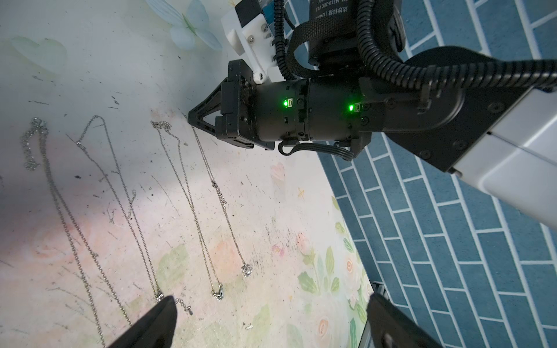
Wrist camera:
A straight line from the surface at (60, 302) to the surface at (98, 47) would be twenty-three centimetres long.
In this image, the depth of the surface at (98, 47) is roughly twenty centimetres.
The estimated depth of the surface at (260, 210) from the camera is thirty centimetres.
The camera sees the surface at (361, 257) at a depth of fifty-four centimetres.
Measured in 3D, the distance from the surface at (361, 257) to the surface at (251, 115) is fifty-one centimetres.
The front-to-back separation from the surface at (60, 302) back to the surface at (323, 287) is twenty-one centimetres.
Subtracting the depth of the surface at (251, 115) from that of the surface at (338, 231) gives twenty-six centimetres.
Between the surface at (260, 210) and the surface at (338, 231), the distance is twenty-three centimetres.
